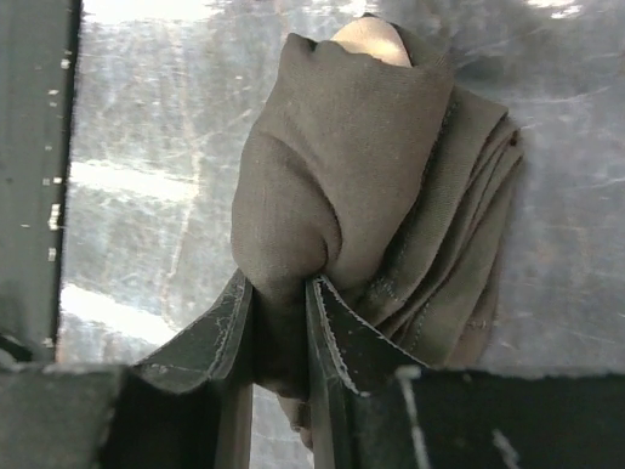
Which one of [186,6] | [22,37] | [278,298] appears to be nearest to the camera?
[278,298]

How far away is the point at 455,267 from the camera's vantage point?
13.8cm

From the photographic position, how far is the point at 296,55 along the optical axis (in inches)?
4.49

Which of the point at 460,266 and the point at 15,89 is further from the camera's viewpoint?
the point at 15,89

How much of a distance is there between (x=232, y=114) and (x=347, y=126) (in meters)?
0.077

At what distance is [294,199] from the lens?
0.120 meters

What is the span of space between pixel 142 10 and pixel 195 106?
0.048m

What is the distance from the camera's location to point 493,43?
13.5 centimetres

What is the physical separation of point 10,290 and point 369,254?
207 millimetres

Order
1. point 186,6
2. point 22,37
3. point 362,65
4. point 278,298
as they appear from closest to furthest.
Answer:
point 362,65 → point 278,298 → point 186,6 → point 22,37

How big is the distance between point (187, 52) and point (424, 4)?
9.0 centimetres

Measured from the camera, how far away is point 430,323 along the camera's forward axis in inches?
5.54

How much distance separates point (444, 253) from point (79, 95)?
0.564 feet

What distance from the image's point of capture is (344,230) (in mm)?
124

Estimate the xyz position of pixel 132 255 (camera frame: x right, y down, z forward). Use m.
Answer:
(-0.078, 0.009, 0.202)

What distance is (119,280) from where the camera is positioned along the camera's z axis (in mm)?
207

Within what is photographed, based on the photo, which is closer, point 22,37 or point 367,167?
point 367,167

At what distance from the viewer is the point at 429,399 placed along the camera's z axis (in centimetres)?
4.1

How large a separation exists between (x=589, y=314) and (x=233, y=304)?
0.096m

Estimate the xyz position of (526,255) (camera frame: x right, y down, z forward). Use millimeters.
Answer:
(61, 6, 138)

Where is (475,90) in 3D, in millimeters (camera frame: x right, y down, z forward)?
(47, -42, 138)

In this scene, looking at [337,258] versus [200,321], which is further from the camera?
[337,258]

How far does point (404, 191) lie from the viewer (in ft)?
0.390
